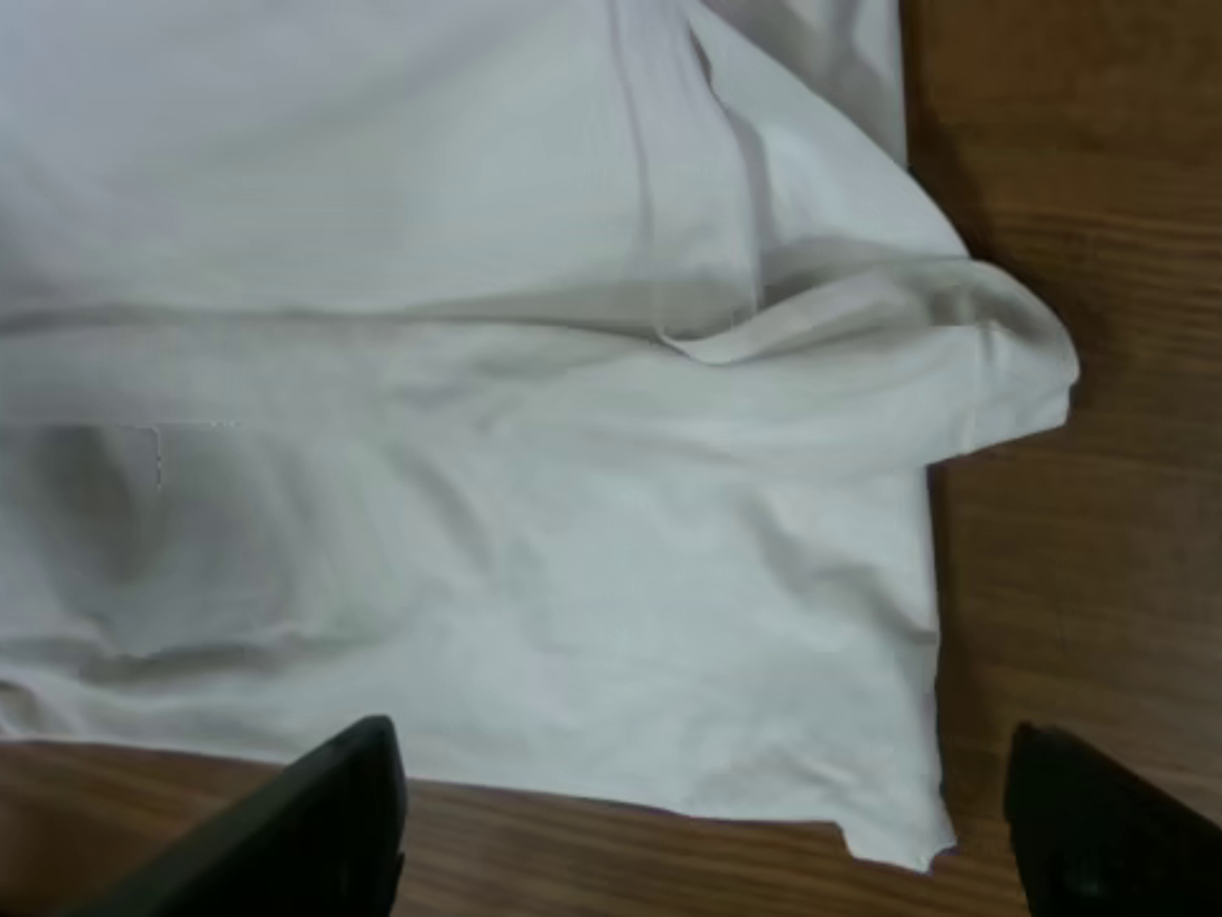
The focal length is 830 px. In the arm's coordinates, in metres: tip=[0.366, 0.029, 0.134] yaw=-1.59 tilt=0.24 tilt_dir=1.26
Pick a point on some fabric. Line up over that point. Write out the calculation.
Fabric: pixel (467, 340)
Spot straight below the gripper: (845, 408)
Gap right in the picture ≈ -0.113 m
Gap up in the picture ≈ 0.011 m
Picture right, in the arm's axes = (cos(yaw), sin(yaw)) = (cos(-1.59), sin(-1.59)) = (-0.019, -1.000)
Picture up, in the arm's axes = (-sin(yaw), cos(yaw)) = (1.000, -0.019)
Move = gap right × picture right + gap up × picture up = -0.113 × (-0.019, -1.000) + 0.011 × (1.000, -0.019) = (0.013, 0.113) m
New position = tip + move = (0.366, 0.029) + (0.013, 0.113) = (0.379, 0.142) m
Length of the move = √(0.013² + 0.113²) = 0.114 m
Already lined up (within 0.02 m)? 0.114 ≥ 0.02, so no
